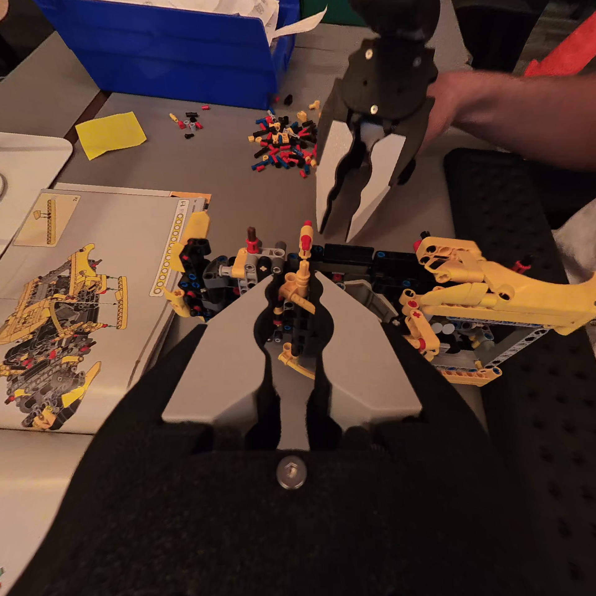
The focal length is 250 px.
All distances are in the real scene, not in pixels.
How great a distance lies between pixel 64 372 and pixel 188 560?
0.739 feet

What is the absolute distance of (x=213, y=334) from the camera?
8.9 cm

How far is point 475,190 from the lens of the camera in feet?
0.964

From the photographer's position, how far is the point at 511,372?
21.0 cm

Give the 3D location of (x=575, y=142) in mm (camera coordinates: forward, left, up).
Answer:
(284, -316, 177)

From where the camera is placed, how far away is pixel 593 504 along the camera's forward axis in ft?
0.567

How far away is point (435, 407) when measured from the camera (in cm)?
6.7

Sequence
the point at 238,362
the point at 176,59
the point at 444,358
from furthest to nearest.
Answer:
the point at 176,59 > the point at 444,358 > the point at 238,362

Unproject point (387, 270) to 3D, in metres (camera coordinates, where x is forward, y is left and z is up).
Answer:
(0.160, -0.057, 0.017)

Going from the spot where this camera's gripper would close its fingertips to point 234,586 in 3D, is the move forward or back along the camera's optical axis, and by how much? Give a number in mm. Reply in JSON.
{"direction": "back", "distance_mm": 116}

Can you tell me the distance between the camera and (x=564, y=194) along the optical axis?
340mm

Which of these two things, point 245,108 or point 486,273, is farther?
point 245,108

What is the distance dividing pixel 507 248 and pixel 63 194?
0.504 meters

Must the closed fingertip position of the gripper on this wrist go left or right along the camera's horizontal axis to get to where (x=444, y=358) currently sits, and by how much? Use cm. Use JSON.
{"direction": "right", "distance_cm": 11.2}

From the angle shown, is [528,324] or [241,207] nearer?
[528,324]

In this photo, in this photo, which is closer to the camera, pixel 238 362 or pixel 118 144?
pixel 238 362

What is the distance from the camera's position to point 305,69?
423mm

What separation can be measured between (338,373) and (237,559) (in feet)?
0.152

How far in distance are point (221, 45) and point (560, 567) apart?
22.32 inches

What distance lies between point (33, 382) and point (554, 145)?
1.844 feet

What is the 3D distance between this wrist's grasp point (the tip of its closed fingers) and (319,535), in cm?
12.3

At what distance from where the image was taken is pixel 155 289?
0.823 ft

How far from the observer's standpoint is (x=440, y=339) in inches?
7.09

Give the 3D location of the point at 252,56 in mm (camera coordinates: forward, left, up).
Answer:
(313, 57, 303)

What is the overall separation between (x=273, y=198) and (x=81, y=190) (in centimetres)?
23.4

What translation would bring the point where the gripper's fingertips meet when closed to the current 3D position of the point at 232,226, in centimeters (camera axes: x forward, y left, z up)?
(13.6, 7.6, 6.9)

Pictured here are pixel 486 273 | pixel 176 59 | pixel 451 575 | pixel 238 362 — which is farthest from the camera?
pixel 176 59
